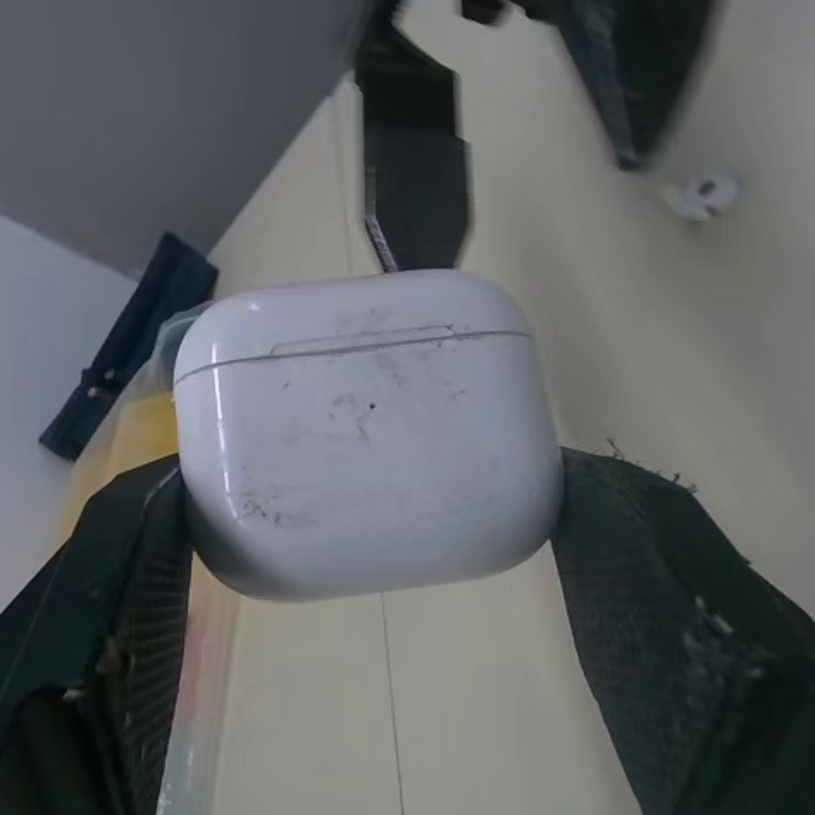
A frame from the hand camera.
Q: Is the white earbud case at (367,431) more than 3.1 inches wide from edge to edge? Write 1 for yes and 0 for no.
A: 0
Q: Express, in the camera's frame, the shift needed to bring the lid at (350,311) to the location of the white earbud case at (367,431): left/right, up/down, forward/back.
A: right: 0.1 inches, down: 0.7 inches, back: 0.3 inches
